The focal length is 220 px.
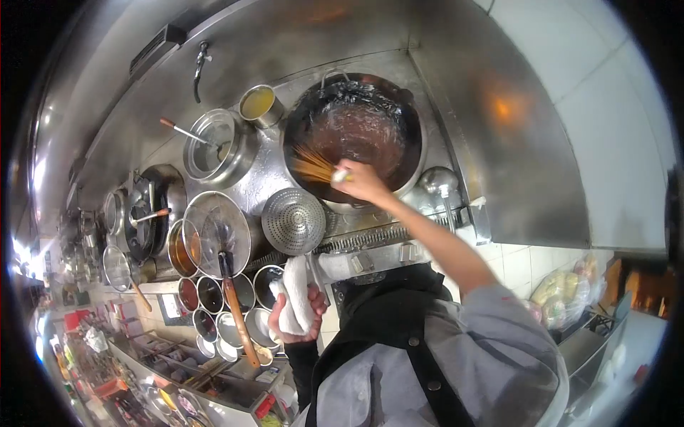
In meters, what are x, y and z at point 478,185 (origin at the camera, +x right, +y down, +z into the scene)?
(0.472, -0.120, 0.685)

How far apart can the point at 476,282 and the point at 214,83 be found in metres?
1.32

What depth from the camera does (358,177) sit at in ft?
1.63

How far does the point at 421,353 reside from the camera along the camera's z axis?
0.22m

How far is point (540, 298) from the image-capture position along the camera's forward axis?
1.16m

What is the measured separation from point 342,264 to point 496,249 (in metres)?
1.35

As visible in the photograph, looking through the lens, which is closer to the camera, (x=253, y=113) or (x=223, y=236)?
(x=223, y=236)

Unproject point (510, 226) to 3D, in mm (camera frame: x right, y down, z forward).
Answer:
(603, 28, 645)

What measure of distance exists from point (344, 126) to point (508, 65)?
72.3 cm

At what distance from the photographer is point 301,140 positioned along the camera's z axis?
0.72 meters

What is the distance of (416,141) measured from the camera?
2.046 feet

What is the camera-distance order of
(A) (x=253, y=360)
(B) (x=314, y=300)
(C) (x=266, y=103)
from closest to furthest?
1. (B) (x=314, y=300)
2. (A) (x=253, y=360)
3. (C) (x=266, y=103)

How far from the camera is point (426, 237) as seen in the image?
42.3 cm

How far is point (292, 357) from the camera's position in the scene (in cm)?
36.9

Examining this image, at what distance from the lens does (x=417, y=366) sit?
0.660 feet

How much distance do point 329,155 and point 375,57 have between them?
0.54 meters

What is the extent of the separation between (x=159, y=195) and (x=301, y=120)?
2.706 feet

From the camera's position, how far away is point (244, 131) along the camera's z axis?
2.616 feet

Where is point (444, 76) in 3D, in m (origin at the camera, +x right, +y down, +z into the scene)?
(0.395, -0.583, 0.691)

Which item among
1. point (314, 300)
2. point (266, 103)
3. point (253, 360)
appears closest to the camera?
point (314, 300)

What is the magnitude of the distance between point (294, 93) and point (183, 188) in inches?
30.19

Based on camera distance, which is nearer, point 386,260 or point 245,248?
point 245,248

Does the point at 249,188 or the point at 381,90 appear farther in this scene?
the point at 249,188
